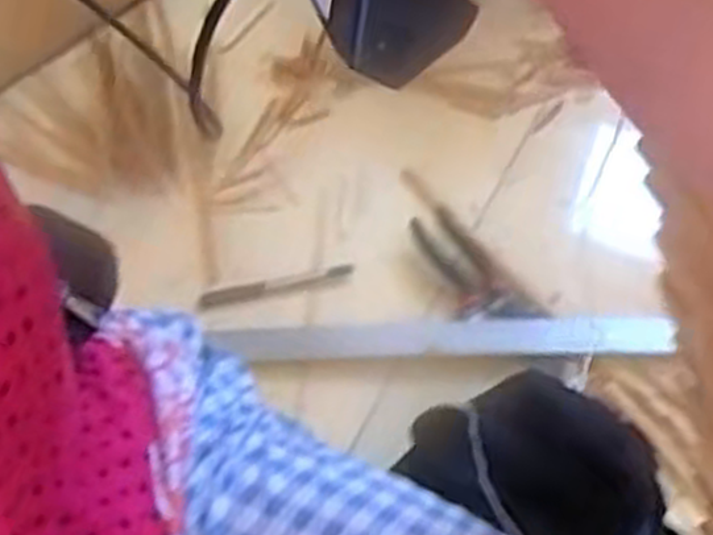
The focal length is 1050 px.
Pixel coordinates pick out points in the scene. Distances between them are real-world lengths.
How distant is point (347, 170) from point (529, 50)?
0.255 m

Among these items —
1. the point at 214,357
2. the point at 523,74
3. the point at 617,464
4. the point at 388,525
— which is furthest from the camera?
the point at 523,74

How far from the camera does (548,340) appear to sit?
89.0 cm

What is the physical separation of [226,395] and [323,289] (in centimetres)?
44.1

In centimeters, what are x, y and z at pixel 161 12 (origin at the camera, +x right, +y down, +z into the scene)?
(-21.2, -27.7, 115.5)

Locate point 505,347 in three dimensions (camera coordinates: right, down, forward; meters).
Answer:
(0.127, 0.068, 0.893)

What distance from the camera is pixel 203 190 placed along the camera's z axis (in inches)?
40.00

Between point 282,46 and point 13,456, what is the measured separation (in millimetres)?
861

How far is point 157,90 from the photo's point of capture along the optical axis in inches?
42.13

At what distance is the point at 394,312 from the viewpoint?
0.924 m

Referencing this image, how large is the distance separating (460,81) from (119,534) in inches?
30.96

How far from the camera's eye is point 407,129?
105.8cm

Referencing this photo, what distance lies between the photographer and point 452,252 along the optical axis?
95.4cm

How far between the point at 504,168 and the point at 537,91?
4.31 inches

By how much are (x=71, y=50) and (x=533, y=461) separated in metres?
0.643

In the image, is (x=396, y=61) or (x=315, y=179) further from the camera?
(x=315, y=179)

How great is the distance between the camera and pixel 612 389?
88.3 centimetres

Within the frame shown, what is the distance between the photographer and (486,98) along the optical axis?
1.086 metres

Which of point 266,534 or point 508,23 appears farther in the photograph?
point 508,23

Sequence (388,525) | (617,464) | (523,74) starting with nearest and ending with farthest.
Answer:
(388,525), (617,464), (523,74)

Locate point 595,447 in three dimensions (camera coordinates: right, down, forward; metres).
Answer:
(0.176, 0.132, 0.767)

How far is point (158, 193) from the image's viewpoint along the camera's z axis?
1014mm

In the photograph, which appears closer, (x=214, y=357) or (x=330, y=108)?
(x=214, y=357)
